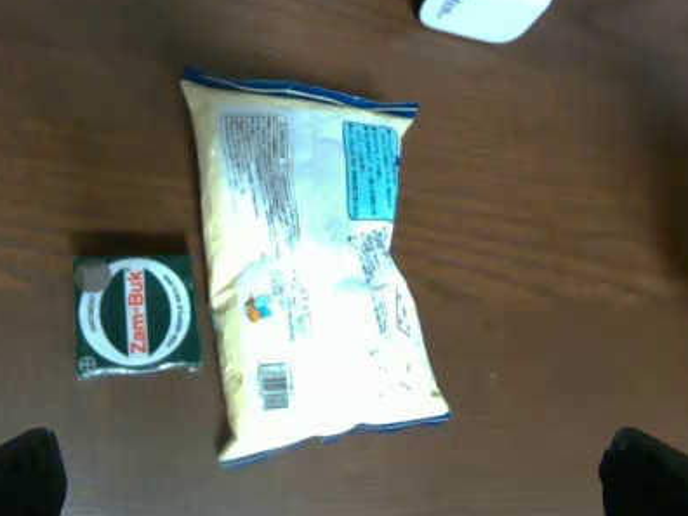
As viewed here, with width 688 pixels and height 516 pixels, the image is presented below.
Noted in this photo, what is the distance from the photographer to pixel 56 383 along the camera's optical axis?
293 millimetres

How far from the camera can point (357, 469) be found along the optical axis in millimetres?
345

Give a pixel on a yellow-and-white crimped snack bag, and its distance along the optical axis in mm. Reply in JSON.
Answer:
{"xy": [308, 280], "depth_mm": 306}

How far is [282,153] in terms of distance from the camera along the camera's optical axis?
295 millimetres

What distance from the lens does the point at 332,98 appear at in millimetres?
320

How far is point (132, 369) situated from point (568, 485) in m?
0.309

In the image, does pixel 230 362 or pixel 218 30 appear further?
pixel 218 30

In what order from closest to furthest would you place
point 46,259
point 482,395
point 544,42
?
point 46,259 → point 482,395 → point 544,42

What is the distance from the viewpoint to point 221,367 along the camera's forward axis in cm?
31.4

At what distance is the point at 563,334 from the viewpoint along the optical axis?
16.59 inches

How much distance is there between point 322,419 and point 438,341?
0.112 metres

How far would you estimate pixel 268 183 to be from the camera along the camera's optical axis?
29.7 centimetres

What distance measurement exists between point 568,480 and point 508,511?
0.056 metres

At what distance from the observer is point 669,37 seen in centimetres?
52.5

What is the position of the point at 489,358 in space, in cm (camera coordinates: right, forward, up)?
(10.0, 39.4, -7.0)

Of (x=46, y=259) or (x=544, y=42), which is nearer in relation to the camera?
(x=46, y=259)

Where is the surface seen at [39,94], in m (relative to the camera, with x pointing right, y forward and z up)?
(-0.174, 0.315, 0.093)

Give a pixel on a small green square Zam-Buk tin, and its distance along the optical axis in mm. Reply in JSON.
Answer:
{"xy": [134, 313], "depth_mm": 290}
